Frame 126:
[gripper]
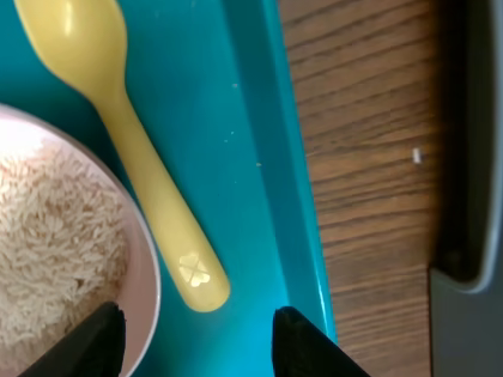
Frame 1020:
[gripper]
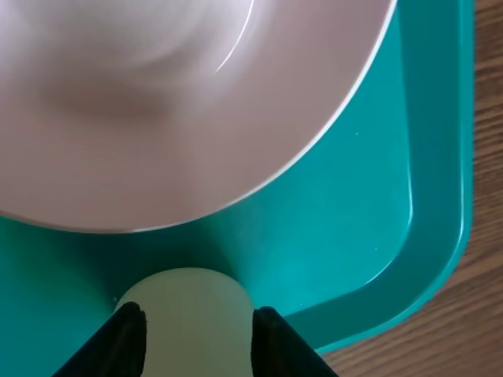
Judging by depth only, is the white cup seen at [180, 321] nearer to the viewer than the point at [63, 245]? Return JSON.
{"result": true}
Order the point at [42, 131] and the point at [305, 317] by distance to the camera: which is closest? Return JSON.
{"result": "point at [42, 131]"}
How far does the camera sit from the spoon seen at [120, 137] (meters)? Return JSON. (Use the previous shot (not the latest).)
{"result_m": 0.143}
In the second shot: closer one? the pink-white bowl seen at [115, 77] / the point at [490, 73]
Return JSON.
{"result": "pink-white bowl seen at [115, 77]"}
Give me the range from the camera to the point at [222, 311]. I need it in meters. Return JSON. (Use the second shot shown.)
{"result_m": 0.126}
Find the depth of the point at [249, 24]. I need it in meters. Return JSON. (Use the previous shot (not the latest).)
{"result_m": 0.141}
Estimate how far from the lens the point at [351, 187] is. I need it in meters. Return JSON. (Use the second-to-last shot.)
{"result_m": 0.183}
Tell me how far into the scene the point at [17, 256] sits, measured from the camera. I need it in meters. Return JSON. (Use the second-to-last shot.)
{"result_m": 0.140}
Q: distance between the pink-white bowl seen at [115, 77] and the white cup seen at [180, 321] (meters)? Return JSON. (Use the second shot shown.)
{"result_m": 0.077}
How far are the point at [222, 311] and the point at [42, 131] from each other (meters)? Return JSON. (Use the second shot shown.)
{"result_m": 0.077}
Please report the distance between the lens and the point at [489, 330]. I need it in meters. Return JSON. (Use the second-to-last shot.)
{"result_m": 0.179}
